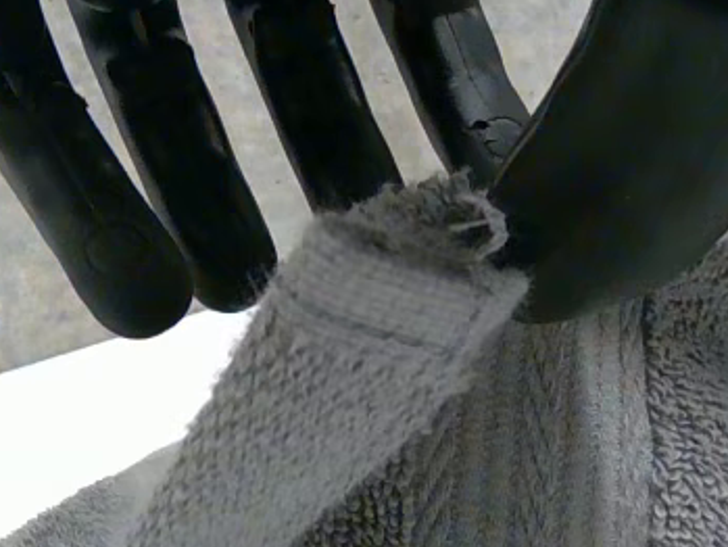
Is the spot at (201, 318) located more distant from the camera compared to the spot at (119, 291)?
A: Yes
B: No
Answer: A
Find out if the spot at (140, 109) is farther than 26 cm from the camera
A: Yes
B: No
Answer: B
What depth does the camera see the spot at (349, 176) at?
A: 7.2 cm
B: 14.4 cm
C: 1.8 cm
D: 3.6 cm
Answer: B
